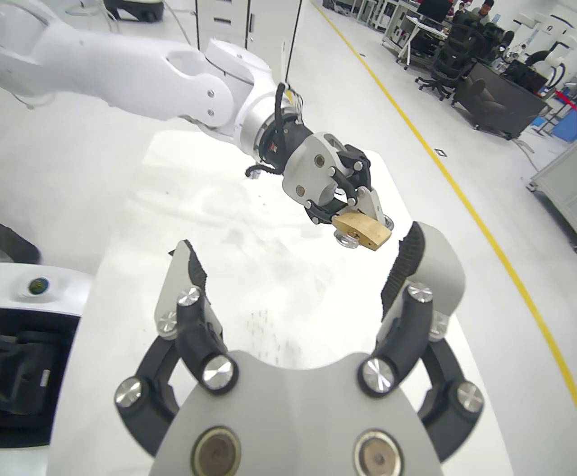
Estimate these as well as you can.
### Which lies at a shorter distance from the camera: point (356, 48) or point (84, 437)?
point (84, 437)

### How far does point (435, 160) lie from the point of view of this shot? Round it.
2.1 m

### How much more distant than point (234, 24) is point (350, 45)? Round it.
2.3 m

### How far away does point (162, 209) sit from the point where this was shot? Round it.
0.4 m

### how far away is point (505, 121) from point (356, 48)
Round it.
2.8 m

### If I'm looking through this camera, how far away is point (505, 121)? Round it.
2.7 m

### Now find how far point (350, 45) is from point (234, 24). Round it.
3.4 m

